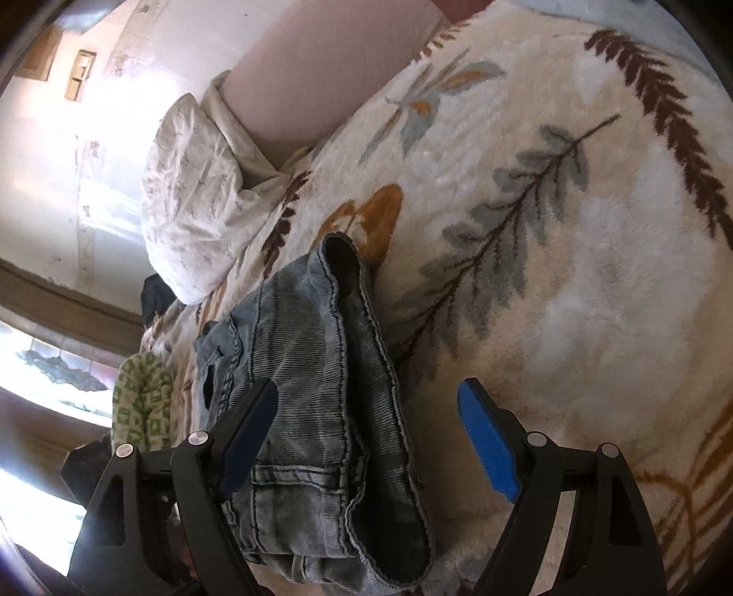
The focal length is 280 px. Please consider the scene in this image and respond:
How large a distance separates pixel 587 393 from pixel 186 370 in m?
0.590

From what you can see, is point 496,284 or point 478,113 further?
point 478,113

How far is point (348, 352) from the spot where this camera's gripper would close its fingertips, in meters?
0.018

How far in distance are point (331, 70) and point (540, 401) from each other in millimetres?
423

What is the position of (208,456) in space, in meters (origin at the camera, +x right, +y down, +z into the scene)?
(-0.045, 0.044, 0.064)

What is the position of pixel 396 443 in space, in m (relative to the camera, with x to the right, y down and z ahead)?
(0.014, 0.058, 0.108)

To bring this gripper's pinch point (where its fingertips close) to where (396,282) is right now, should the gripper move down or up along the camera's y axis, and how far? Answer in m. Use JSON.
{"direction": "up", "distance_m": 0.051}

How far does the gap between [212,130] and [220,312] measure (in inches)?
11.87

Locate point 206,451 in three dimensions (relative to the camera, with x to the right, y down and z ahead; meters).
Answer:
(-0.045, 0.042, 0.064)

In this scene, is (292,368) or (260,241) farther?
(260,241)

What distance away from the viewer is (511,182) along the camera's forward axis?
0.126 m

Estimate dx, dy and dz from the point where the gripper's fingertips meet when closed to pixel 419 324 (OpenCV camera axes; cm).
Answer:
(2.9, -2.7, 1.9)

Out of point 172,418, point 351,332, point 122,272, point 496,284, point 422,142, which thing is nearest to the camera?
point 496,284

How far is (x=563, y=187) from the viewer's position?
4.07 inches

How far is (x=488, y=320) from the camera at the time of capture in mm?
120

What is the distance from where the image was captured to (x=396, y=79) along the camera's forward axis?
26.8 cm

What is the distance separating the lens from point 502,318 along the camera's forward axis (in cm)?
11.5

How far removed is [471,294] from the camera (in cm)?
13.0

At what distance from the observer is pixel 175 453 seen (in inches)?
2.35

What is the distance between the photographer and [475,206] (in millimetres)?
140

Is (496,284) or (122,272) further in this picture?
(122,272)

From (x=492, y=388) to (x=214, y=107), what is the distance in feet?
1.700

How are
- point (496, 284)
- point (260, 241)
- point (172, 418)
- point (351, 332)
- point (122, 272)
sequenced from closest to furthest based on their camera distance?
1. point (496, 284)
2. point (351, 332)
3. point (260, 241)
4. point (172, 418)
5. point (122, 272)

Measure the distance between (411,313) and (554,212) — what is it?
93 mm

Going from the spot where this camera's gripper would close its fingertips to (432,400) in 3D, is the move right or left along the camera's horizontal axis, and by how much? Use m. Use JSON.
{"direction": "right", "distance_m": 0.032}

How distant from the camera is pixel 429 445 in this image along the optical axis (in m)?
0.121

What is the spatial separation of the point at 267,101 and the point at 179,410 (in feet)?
1.899
